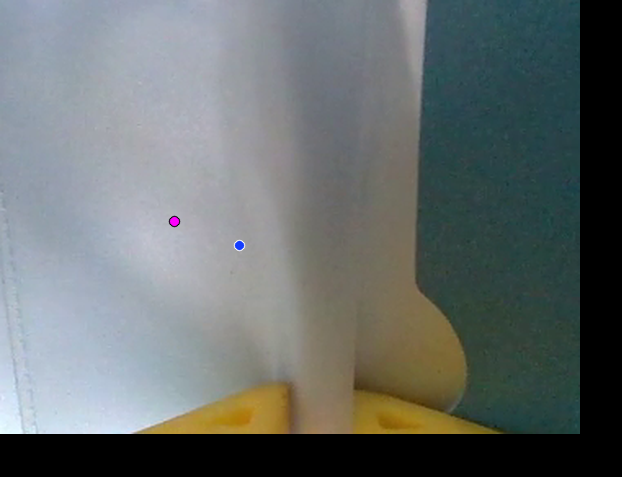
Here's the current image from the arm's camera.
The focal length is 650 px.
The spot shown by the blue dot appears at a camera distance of 8.7cm.
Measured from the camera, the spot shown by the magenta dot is 9.0cm away.
